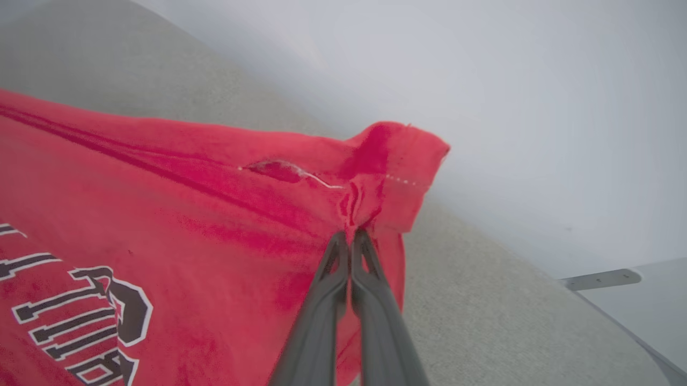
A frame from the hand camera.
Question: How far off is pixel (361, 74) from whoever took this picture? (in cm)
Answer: Around 38.0 cm.

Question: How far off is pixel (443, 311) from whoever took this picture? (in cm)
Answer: Around 27.8 cm.

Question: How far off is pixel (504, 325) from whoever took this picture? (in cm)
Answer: Around 28.6 cm.

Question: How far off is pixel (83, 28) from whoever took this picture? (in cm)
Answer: Around 38.5 cm.

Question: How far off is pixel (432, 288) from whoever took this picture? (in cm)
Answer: Around 28.7 cm.

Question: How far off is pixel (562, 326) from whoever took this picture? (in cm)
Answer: Around 30.1 cm.

